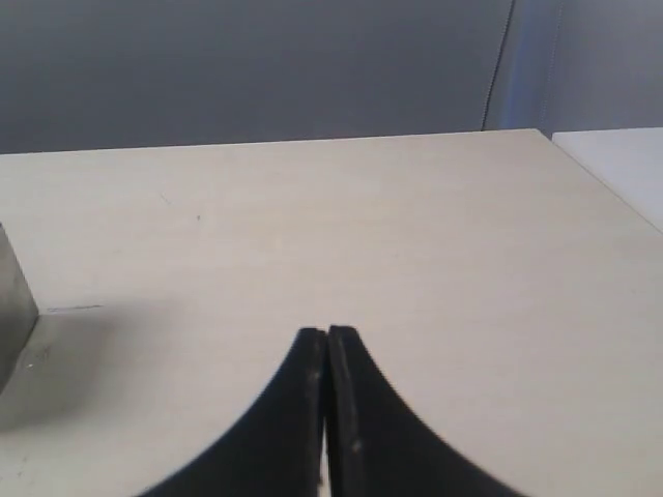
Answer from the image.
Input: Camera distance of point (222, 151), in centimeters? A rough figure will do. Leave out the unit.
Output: 64
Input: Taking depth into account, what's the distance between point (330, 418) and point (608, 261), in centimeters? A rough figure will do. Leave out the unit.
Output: 42
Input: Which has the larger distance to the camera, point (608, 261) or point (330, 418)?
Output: point (608, 261)
